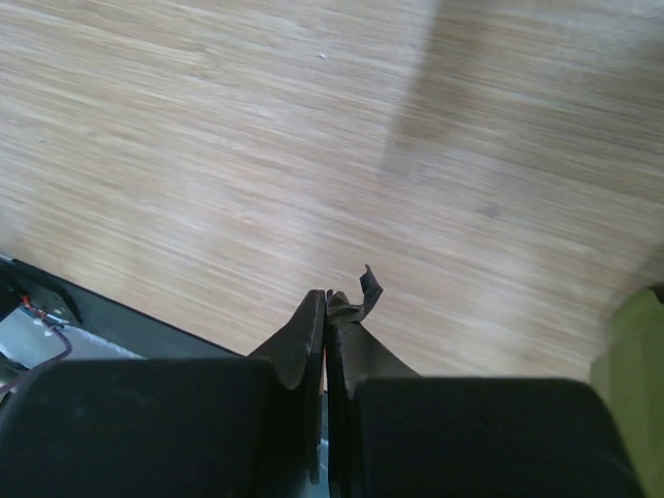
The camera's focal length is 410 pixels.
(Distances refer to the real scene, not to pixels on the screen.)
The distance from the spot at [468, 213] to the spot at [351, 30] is 9.0 cm.
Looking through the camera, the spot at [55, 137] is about 25.9 cm away.
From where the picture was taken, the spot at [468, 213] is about 18.1 cm away.
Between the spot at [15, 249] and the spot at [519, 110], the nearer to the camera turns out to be the spot at [519, 110].
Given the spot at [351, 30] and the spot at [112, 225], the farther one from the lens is the spot at [112, 225].
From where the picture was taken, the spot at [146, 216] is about 28.2 cm away.
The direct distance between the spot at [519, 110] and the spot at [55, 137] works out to 27.3 cm.
